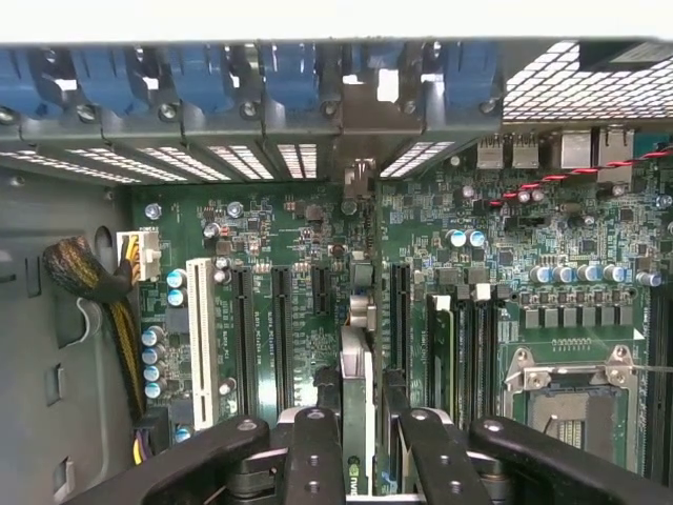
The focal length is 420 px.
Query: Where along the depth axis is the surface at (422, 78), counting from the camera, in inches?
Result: 4.1
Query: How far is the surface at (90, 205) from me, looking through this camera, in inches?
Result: 7.3
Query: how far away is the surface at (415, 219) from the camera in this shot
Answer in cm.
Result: 21.7
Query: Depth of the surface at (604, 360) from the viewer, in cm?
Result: 22.6
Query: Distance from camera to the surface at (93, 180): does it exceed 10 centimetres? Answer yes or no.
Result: Yes.
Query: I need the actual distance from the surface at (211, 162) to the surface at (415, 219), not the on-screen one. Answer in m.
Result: 0.112
